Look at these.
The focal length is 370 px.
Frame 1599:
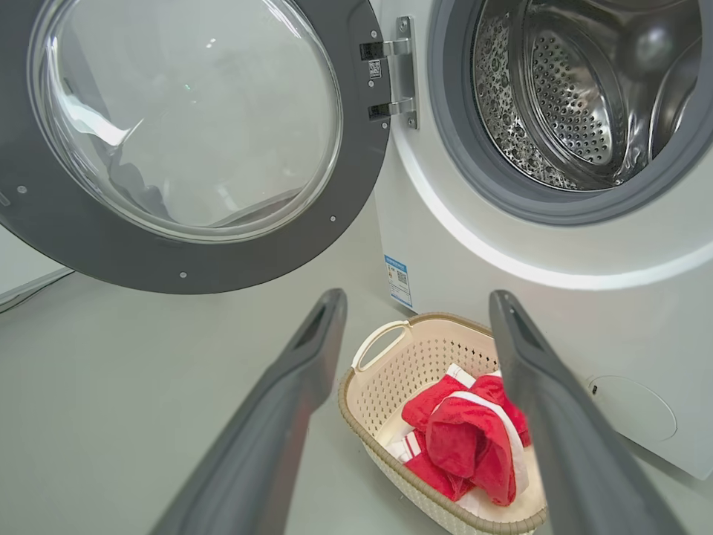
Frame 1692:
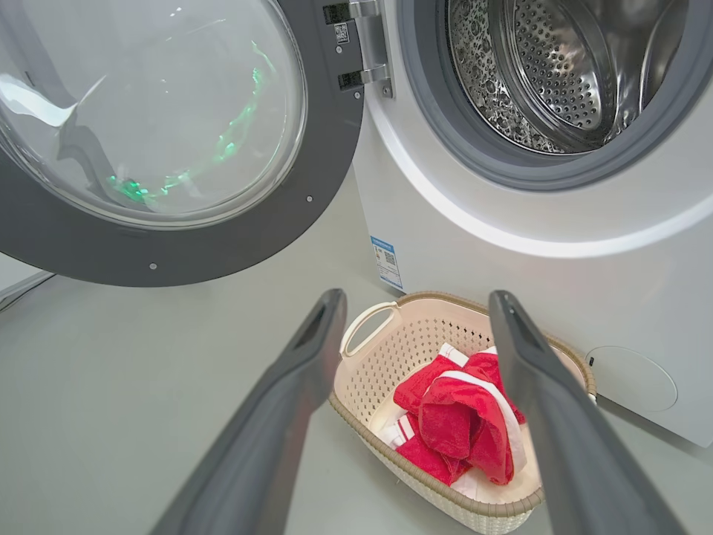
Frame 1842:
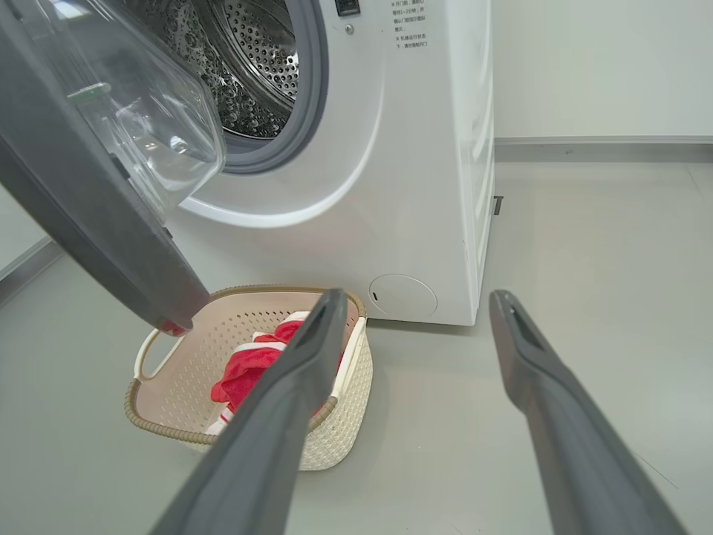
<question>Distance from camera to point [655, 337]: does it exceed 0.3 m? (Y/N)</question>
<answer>Y</answer>
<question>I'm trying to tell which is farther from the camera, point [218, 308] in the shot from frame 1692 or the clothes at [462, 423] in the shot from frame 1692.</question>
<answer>point [218, 308] in the shot from frame 1692</answer>
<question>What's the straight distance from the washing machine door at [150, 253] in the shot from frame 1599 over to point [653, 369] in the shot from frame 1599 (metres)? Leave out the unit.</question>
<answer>0.577</answer>
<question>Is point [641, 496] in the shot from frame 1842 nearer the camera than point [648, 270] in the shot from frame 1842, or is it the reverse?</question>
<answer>point [641, 496] in the shot from frame 1842</answer>
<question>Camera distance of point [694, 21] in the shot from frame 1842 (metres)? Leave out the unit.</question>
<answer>0.589</answer>
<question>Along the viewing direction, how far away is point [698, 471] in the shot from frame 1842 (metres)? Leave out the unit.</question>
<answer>0.353</answer>
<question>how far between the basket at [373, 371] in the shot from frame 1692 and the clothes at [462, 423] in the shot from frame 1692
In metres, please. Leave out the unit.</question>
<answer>0.159</answer>
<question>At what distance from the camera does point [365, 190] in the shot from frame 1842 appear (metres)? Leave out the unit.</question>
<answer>0.430</answer>
